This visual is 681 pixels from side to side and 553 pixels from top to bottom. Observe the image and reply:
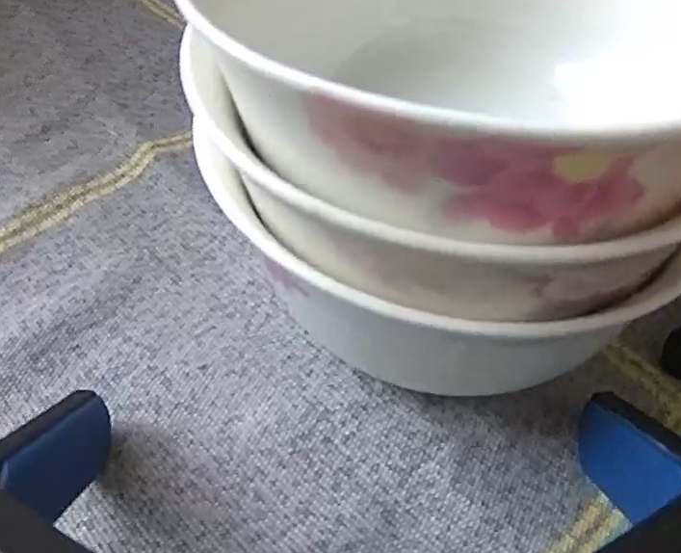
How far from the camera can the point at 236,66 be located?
0.09 meters

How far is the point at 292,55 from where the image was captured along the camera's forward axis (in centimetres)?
15.0

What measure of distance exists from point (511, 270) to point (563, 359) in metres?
0.04

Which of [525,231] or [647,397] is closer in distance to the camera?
[525,231]

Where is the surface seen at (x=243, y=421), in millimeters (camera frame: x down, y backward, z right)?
(32, -156, -21)

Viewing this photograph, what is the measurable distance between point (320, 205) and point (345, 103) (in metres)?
0.02

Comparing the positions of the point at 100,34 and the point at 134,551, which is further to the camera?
the point at 100,34

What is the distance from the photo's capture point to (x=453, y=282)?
0.10 meters

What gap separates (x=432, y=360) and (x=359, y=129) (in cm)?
5.0

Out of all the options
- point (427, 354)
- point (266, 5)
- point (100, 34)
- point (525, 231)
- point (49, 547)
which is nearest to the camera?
point (49, 547)

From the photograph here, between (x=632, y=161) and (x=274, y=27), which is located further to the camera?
(x=274, y=27)

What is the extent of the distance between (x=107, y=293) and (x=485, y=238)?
11.6cm

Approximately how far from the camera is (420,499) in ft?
0.47

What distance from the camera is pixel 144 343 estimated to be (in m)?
0.17

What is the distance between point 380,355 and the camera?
0.13 meters

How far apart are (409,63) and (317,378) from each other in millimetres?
76

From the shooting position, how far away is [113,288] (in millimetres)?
180

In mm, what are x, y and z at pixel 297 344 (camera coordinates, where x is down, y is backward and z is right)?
(16, -167, -10)

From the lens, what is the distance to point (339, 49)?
0.16 metres

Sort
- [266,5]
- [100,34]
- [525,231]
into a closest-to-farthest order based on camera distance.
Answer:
[525,231], [266,5], [100,34]

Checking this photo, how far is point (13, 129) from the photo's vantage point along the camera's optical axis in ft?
0.72

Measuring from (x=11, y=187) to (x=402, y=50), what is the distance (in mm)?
126

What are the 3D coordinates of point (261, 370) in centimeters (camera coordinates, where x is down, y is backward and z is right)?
(2.2, -16.4, -1.8)
